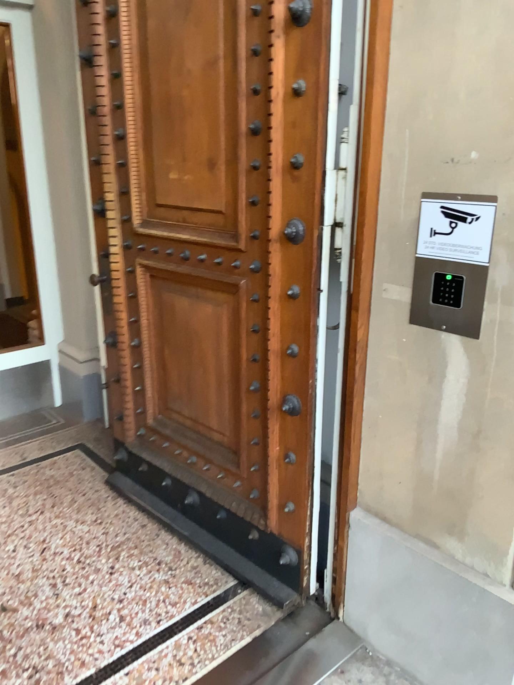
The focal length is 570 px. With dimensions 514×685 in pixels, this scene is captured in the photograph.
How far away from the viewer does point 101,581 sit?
2.15 meters

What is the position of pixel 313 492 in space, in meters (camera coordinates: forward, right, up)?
(1.89, 0.19, -0.52)

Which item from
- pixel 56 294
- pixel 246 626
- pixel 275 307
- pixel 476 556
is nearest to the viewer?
pixel 476 556

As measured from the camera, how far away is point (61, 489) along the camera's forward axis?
2719mm

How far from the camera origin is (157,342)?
2381mm

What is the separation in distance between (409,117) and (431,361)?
25.3 inches

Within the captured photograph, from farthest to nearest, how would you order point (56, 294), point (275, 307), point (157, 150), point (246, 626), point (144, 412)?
point (56, 294) > point (144, 412) > point (157, 150) > point (246, 626) > point (275, 307)

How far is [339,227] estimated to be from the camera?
5.43ft

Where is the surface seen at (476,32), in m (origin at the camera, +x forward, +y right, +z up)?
(1.29, 0.50, 0.69)

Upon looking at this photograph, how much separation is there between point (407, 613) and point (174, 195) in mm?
1608

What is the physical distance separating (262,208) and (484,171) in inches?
27.6

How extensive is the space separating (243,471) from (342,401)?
1.89 ft

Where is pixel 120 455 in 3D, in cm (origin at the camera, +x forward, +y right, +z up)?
(301, -71, -63)

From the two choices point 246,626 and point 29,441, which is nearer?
point 246,626

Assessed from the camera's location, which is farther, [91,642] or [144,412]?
[144,412]

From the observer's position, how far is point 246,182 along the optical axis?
1.84 m

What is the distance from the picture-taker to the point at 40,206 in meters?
3.31

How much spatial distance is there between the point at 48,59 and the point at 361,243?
2.32m

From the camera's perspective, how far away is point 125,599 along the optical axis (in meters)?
2.07

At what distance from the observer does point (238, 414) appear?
6.91 feet

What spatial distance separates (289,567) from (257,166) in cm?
142

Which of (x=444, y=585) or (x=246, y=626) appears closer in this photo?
(x=444, y=585)

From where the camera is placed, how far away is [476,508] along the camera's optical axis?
1536mm
